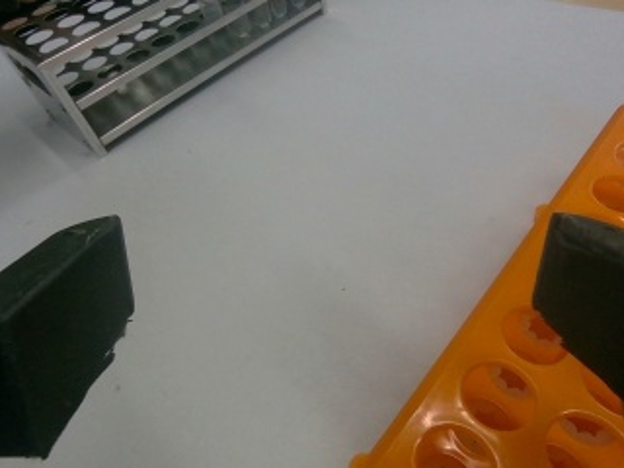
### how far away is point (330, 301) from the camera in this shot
about 0.198 m

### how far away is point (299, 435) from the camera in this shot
about 0.162 m

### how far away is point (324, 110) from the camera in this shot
about 0.295 m

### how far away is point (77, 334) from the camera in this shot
about 0.070 m

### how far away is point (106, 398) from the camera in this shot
about 0.184 m

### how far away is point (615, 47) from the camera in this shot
about 0.288 m

